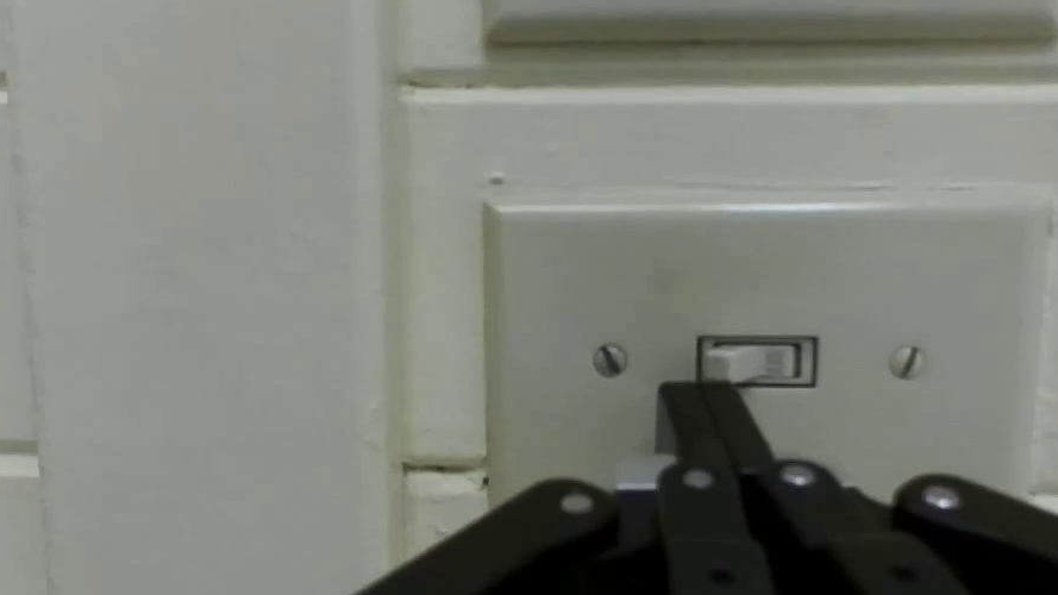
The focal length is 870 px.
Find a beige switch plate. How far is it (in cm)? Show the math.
Position in the image: (552, 276)
Opposite edges: (487, 347), (1039, 340)
Span in the image = sqrt((1039 - 487)**2 + (347 - 340)**2) = 552 px
Actual span ~ 11.0 cm
Distance = focal length * actual span / span in the image = 870 * 11.0 / 552 = 17.3 cm
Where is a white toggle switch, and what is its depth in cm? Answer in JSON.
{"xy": [756, 361], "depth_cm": 17.5}
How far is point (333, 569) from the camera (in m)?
0.182
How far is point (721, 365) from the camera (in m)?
0.173
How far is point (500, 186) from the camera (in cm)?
18.1
